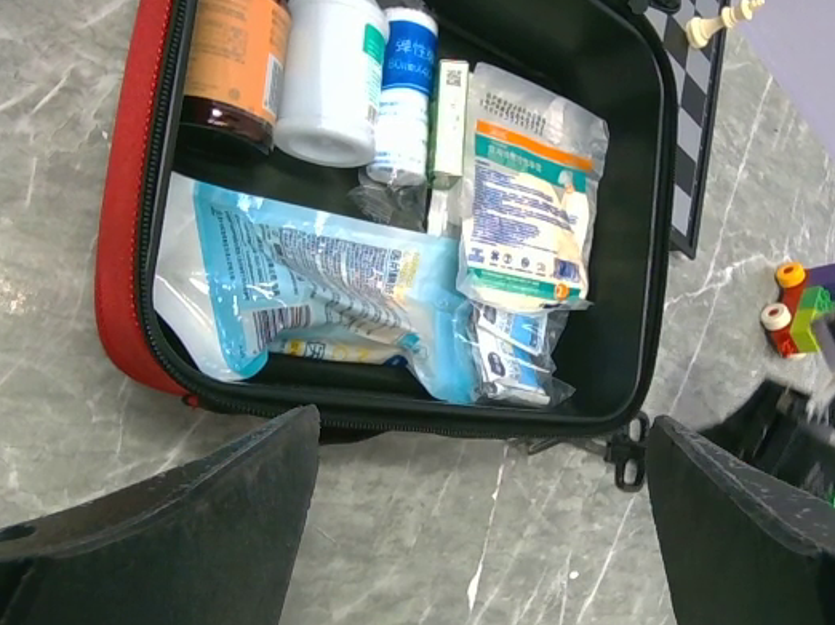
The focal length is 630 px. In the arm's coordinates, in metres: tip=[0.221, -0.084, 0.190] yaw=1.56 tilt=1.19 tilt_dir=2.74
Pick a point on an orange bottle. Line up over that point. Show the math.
Orange bottle: at (240, 34)
Where the gripper would land: (215, 427)
Error right in the picture ~ -0.025 m (measured parallel to the ground, though from here the point appears right of the landing spot)
Error up in the picture ~ 0.150 m
Picture right, in the arm's axes = (cos(yaw), sin(yaw)) = (cos(1.56), sin(1.56)) = (0.011, 1.000)
Picture up, in the arm's axes = (-sin(yaw), cos(yaw)) = (-1.000, 0.011)
Move = error right * picture right + error up * picture up = -0.025 * (0.011, 1.000) + 0.150 * (-1.000, 0.011) = (-0.150, -0.023) m
Target = tip + move = (0.221, -0.084) + (-0.150, -0.023) = (0.071, -0.107) m
Distance to move = sqrt((-0.150)**2 + (-0.023)**2) = 0.152 m
Already lined up (within 0.02 m)? 0.152 >= 0.02, so no
